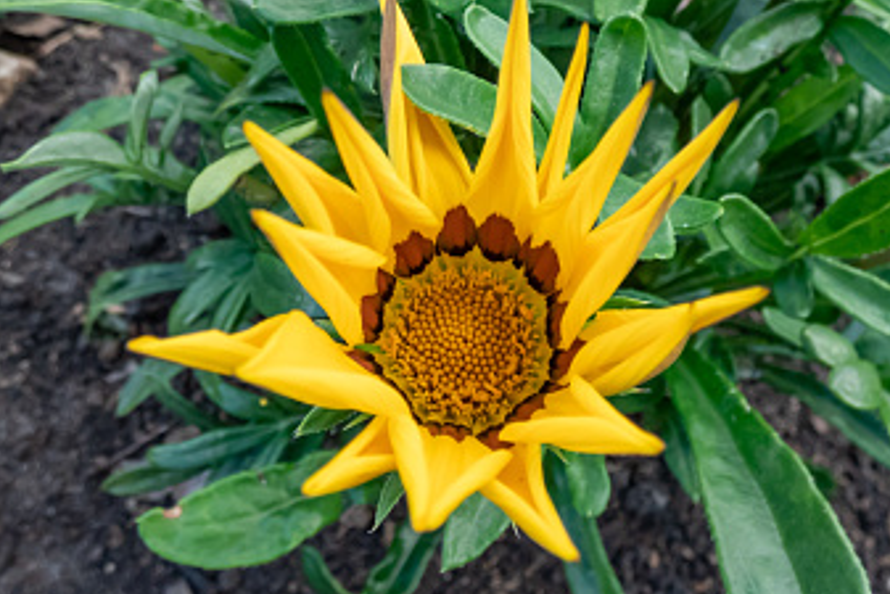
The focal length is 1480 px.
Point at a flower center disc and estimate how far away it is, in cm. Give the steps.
Pixel: (466, 341)
Edges: (460, 257), (474, 434)
Size in the image = sqrt((474 - 460)^2 + (434 - 257)^2) = 178 px
Physical size ≈ 2.2 cm
Distance from the camera = focal length * physical size / size in the image = 1480 * 2.2 / 178 = 18.3 cm
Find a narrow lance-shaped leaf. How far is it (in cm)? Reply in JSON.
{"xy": [88, 9], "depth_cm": 20.0}
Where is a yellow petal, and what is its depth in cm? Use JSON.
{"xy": [511, 133], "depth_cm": 16.5}
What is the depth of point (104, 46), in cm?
33.8
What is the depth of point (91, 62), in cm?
33.5
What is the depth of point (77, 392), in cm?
29.0
